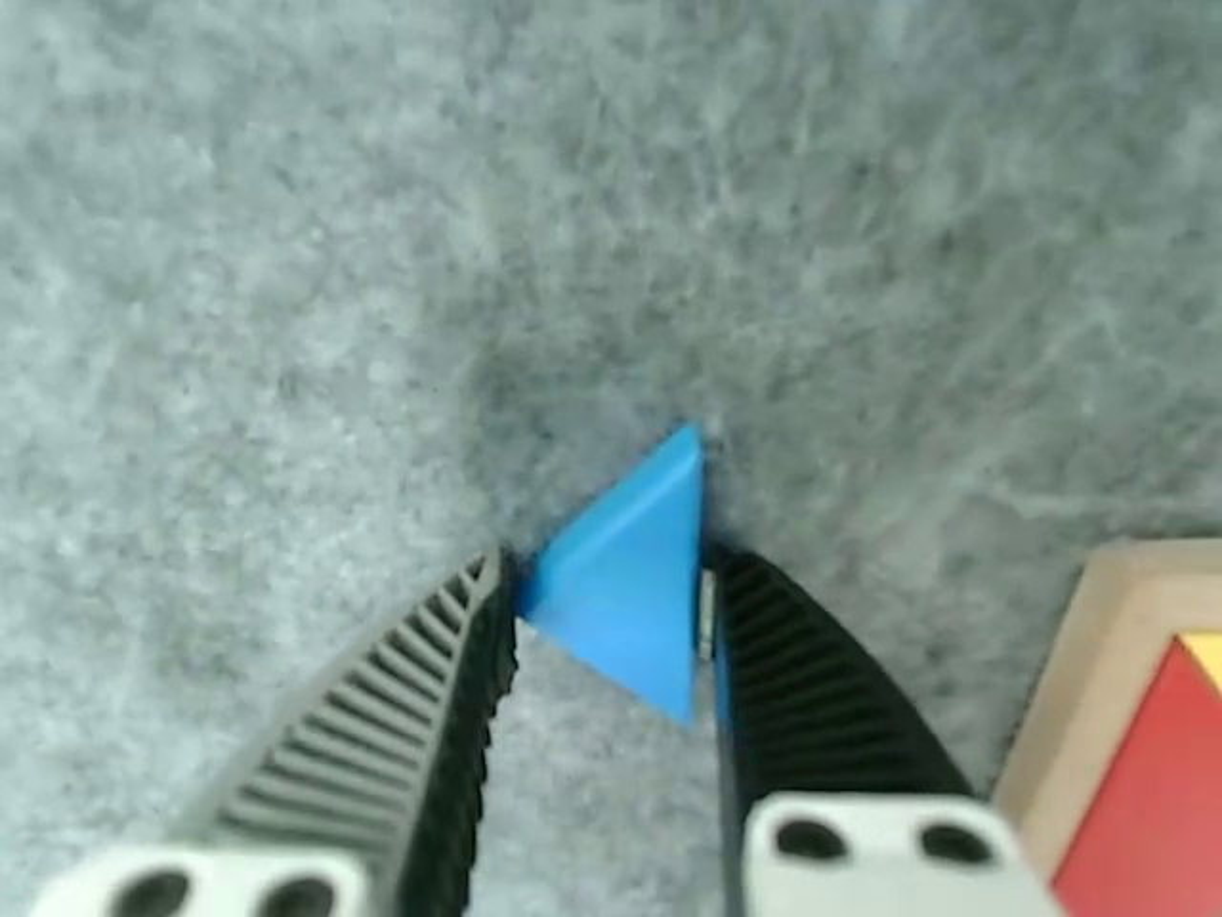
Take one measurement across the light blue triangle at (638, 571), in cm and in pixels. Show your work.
Real size ≈ 2.2 cm
Edge pixels: (529, 566), (699, 574)
Size in the image = √((699 − 529)² + (574 − 566)²) = 170 px
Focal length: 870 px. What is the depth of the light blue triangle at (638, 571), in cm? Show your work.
Depth = focal length × real size / size in the image = 870 × 2.2 / 170 = 11.3 cm
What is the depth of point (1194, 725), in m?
0.114
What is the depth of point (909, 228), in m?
0.095
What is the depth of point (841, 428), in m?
0.107
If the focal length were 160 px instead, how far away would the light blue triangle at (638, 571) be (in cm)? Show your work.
Depth = focal length × real size / size in the image = 160 × 2.2 / 170 = 2.1 cm
